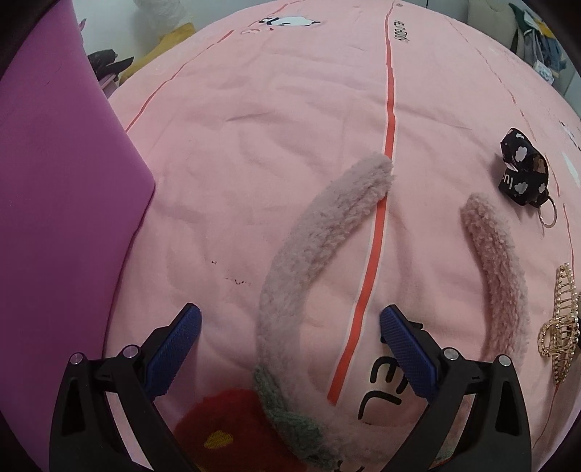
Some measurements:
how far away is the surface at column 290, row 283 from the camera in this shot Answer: roughly 3.3 in
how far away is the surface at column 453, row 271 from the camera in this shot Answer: roughly 4.0 in
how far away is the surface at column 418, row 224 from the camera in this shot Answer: roughly 4.4 in
